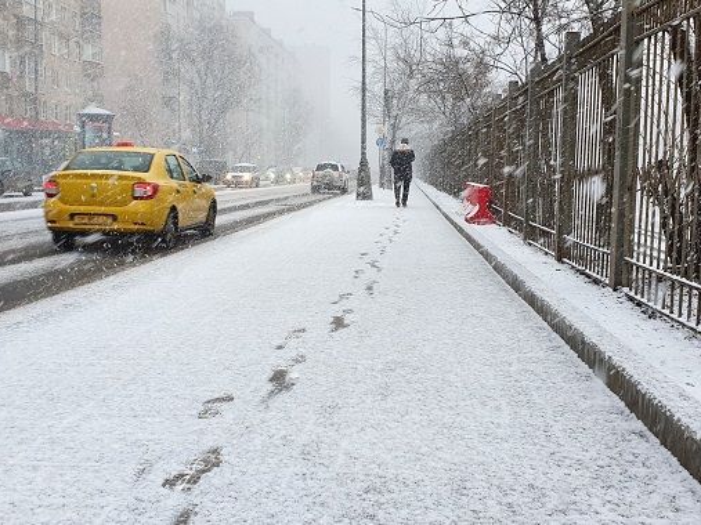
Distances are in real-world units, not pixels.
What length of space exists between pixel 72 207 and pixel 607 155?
712 centimetres

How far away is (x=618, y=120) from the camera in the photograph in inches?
225

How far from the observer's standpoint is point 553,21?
12768 mm

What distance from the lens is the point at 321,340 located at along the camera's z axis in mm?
4753

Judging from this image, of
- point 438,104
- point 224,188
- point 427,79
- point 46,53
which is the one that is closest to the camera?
point 427,79

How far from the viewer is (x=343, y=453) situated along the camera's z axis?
287 centimetres

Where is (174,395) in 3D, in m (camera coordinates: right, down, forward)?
(-0.84, 0.64, 3.58)

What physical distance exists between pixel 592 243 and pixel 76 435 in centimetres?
508

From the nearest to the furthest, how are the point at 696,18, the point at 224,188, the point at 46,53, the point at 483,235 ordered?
1. the point at 696,18
2. the point at 483,235
3. the point at 224,188
4. the point at 46,53

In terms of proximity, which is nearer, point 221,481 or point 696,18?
point 221,481

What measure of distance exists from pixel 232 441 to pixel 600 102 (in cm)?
490

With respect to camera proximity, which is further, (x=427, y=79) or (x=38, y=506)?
(x=427, y=79)

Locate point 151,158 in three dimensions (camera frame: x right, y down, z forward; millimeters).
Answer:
(-2901, -1522, 10849)

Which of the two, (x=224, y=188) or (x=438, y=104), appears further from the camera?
(x=224, y=188)

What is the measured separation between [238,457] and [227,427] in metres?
0.35

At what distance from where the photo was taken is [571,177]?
7.57 metres

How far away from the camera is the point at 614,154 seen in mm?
5940

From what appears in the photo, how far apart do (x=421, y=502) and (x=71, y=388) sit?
203 centimetres

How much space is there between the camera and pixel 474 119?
692 inches

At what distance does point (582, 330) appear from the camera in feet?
14.3

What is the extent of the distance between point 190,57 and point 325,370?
60.0 metres

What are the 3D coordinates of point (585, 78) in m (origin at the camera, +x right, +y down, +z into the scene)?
(2.30, -1.81, 7.18)

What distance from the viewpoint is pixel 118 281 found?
24.3 feet
